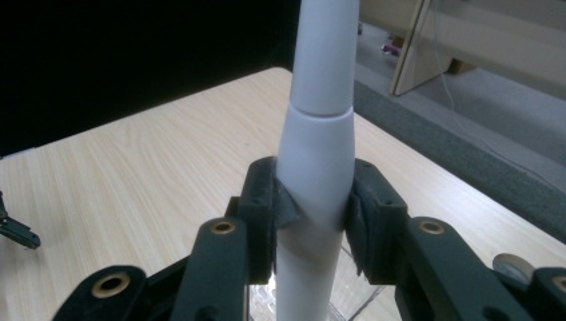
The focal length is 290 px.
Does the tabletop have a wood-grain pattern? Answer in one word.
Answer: Yes
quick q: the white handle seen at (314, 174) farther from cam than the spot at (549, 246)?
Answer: No.
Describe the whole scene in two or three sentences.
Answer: A black two-fingered gripper is holding a smooth, pale grey-white rod-like object upright in the middle of the view. Below it is a table with a light wood-grain surface. The background is very dark on the left, with a grey floor and a pale panel on the right.
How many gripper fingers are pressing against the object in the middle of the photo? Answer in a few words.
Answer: Two fingers
